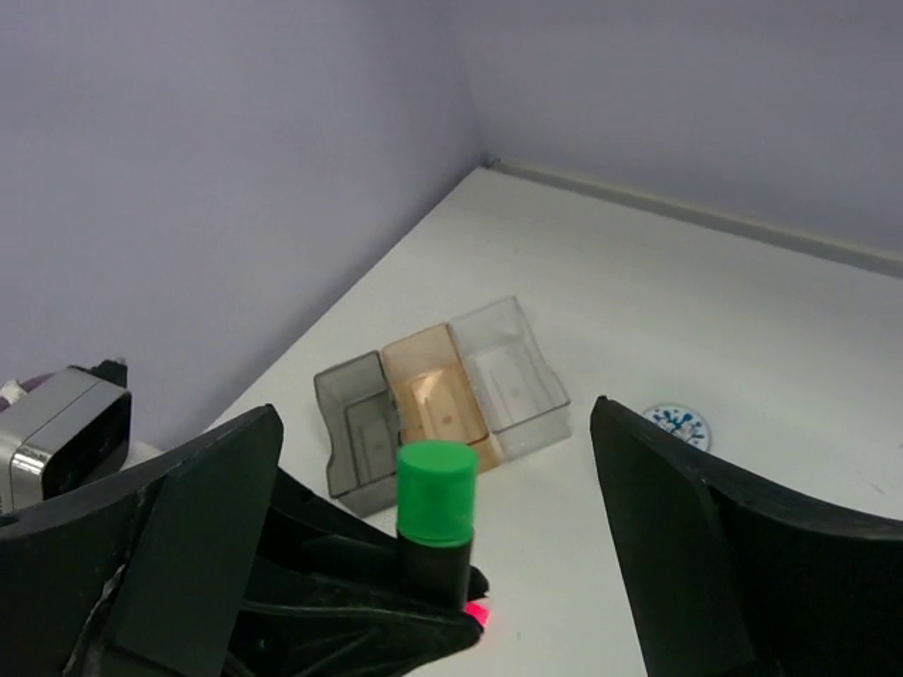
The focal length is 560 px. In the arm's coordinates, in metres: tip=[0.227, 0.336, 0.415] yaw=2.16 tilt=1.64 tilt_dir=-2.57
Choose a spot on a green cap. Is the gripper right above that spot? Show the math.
Green cap: pixel (435, 491)
Where the gripper would land: below the image
Gap right in the image ≈ -0.013 m
Gap up in the image ≈ 0.002 m
Image right, in the arm's axes = (cos(yaw), sin(yaw)) = (cos(2.16), sin(2.16)) = (-0.556, 0.831)
Image up, in the arm's axes = (-sin(yaw), cos(yaw)) = (-0.831, -0.556)
Move = gap right × image right + gap up × image up = -0.013 × (-0.556, 0.831) + 0.002 × (-0.831, -0.556) = (0.006, -0.012) m
New position = tip + move = (0.227, 0.336) + (0.006, -0.012) = (0.233, 0.324) m
Distance to move = √(0.006² + (-0.012)²) = 0.013 m
Lined up (within 0.02 m)? 0.013 < 0.02, so yes
